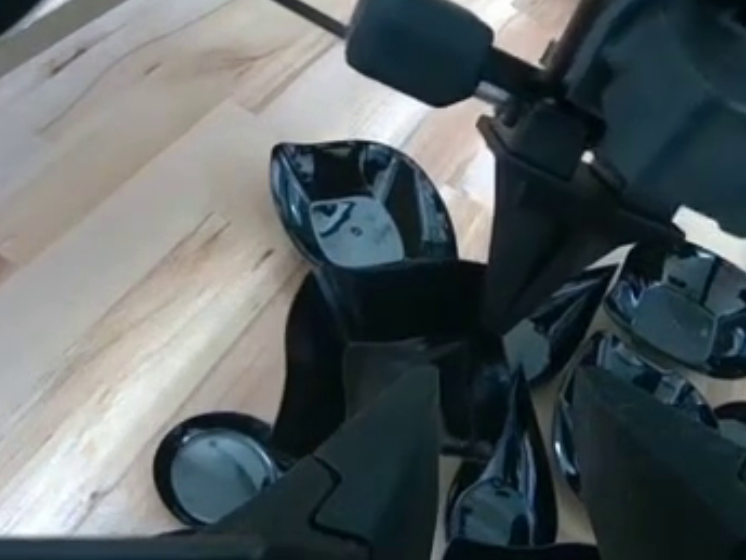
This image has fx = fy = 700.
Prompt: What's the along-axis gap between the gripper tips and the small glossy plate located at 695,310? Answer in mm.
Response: ~253 mm

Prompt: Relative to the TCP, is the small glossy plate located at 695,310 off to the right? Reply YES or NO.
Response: YES

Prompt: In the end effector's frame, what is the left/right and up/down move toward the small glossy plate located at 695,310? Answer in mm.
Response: right by 122 mm, down by 88 mm

